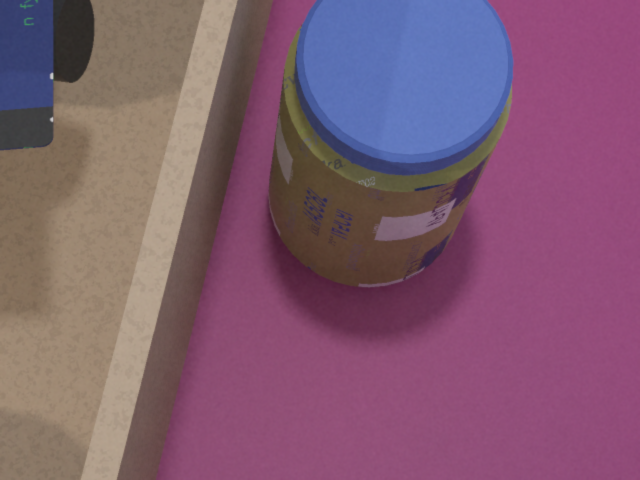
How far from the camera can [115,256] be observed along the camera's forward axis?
2.055 ft

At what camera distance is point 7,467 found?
1.970 feet

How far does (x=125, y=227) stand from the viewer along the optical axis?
0.630 meters

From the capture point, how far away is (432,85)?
516 mm

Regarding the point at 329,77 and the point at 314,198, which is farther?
the point at 314,198

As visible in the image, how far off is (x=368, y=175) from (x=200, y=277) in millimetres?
101

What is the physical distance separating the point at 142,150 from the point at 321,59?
0.142 metres

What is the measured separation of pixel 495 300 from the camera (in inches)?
25.01

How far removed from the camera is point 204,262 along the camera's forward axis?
1.982ft

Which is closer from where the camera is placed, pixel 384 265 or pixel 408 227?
pixel 408 227

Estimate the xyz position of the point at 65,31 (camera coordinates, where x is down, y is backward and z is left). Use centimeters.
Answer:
(-6.6, -54.4, 8.1)

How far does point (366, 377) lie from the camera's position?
623 millimetres

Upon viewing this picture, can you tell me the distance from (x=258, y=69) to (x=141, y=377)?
9.29 inches

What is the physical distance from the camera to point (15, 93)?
0.517 m

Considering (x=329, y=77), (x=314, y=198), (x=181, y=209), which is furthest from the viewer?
(x=314, y=198)

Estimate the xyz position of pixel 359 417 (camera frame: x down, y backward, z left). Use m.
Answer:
(0.064, -0.618, -0.014)

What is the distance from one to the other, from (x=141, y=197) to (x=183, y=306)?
100 mm
